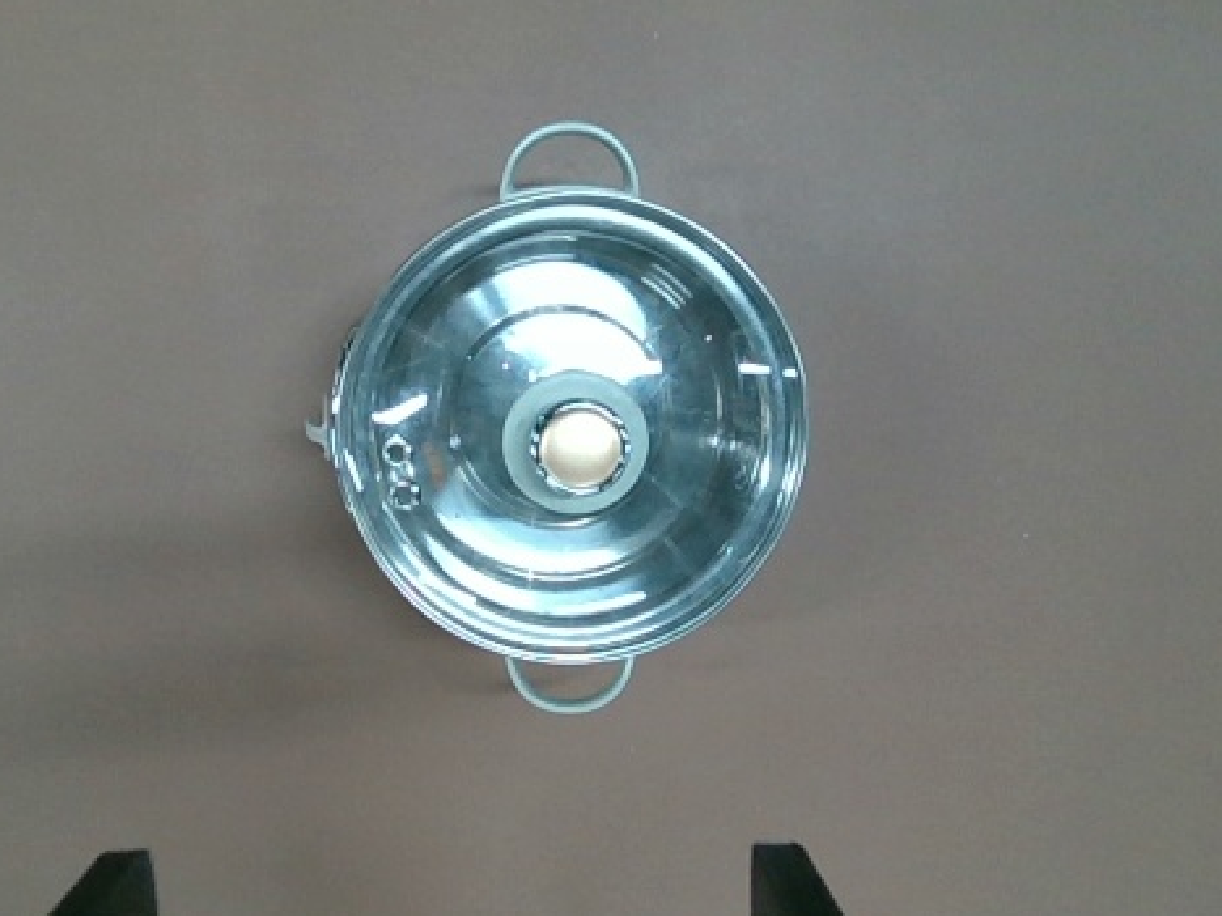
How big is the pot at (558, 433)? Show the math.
Actual span ≈ 24.3 cm
Edge pixels: (407, 594), (736, 257)
Span in the image = √((736 - 407)² + (594 - 257)²) = 471 px
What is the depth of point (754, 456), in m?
0.550
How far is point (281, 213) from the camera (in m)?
0.619
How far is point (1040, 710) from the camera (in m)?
0.686
